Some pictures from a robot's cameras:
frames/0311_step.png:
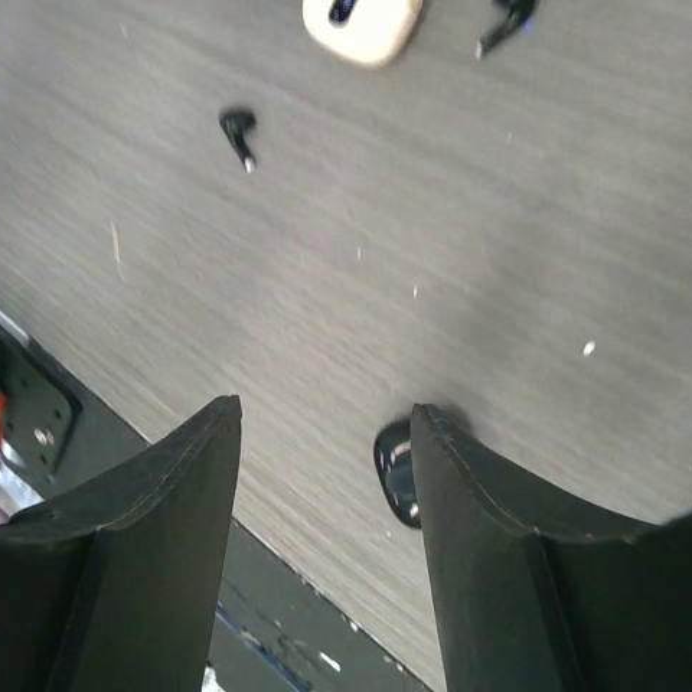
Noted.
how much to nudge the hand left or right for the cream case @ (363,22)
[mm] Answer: Around 15 mm right.
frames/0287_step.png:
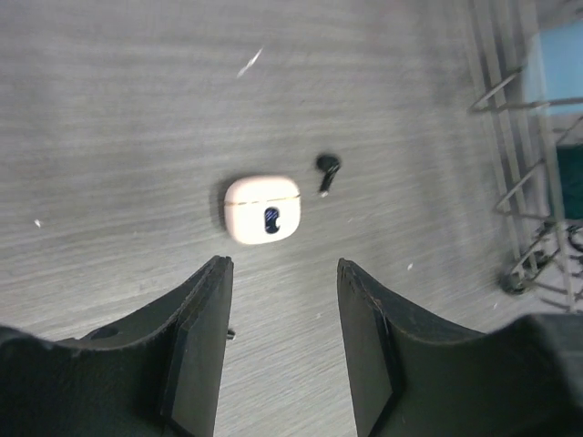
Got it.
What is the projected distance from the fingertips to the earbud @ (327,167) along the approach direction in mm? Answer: Around 123 mm to go.
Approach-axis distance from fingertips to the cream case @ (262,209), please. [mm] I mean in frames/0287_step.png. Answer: Approx. 72 mm.
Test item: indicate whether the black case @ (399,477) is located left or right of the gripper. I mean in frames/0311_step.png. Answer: Right for the black case @ (399,477).
